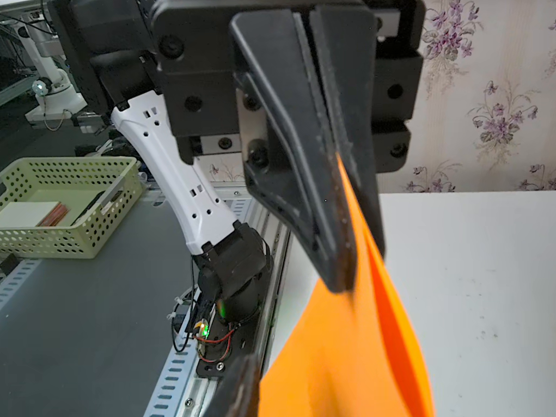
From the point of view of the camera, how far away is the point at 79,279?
27.28 inches

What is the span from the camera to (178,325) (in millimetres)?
584

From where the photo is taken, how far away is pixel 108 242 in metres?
0.757

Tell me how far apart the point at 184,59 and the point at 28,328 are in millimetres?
663

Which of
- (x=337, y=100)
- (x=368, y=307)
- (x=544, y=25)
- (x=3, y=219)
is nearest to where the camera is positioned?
(x=368, y=307)

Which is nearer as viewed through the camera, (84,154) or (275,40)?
(275,40)

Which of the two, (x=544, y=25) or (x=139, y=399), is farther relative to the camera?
(x=544, y=25)

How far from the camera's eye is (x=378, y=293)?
7.0cm

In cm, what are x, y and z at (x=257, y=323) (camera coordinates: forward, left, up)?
(55.8, 2.6, -15.2)

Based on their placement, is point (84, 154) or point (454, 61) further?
point (84, 154)

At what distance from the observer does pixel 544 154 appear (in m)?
0.684

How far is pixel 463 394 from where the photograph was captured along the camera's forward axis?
449mm

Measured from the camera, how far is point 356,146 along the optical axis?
0.287 ft

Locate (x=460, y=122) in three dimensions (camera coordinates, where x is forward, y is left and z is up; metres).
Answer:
(0.677, -0.359, 0.157)

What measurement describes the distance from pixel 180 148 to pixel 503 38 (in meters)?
0.647

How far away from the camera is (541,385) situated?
1.438ft

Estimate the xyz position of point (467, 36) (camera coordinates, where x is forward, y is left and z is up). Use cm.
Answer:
(58.2, -32.8, 27.6)

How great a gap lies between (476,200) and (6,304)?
33.63 inches

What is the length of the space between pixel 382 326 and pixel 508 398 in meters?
0.484

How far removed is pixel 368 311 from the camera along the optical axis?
73 millimetres

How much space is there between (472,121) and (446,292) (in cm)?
32.4

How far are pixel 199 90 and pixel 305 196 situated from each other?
0.067 m

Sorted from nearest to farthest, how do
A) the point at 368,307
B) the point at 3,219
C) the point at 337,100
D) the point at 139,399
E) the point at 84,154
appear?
the point at 368,307 < the point at 337,100 < the point at 139,399 < the point at 3,219 < the point at 84,154
